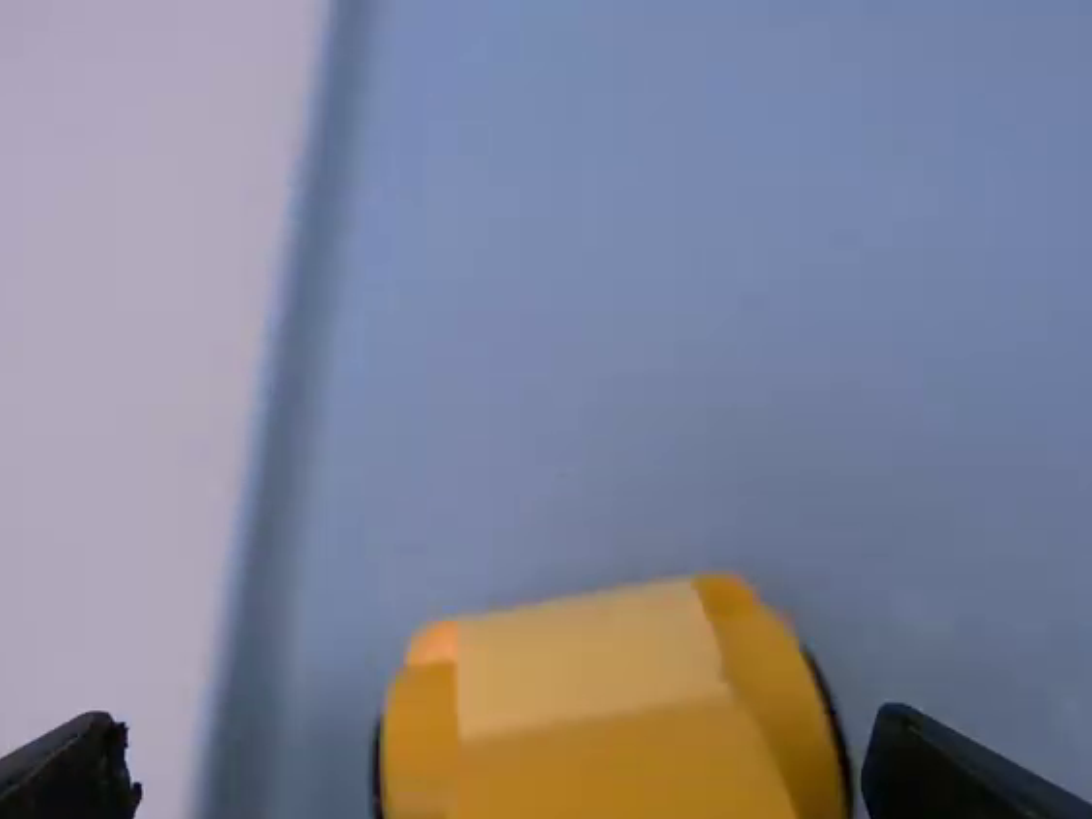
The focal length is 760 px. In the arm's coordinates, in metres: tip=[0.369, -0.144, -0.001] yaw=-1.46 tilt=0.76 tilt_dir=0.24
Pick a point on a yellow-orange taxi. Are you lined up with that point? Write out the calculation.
Yellow-orange taxi: pixel (623, 818)
Going straight down, the gripper lands at: (496, 753)
Gap right in the picture ≈ 0.015 m
Gap up in the picture ≈ -0.006 m
Picture right, in the arm's axes = (cos(yaw), sin(yaw)) = (cos(-1.46), sin(-1.46)) = (0.111, -0.994)
Picture up, in the arm's axes = (-sin(yaw), cos(yaw)) = (0.994, 0.111)
Move = gap right × picture right + gap up × picture up = 0.015 × (0.111, -0.994) + (-0.006) × (0.994, 0.111) = (-0.004, -0.016) m
New position = tip + move = (0.369, -0.144) + (-0.004, -0.016) = (0.365, -0.160) m
Distance to move = √((-0.004)² + (-0.016)²) = 0.016 m
Lined up (within 0.02 m)? 0.016 < 0.02, so yes
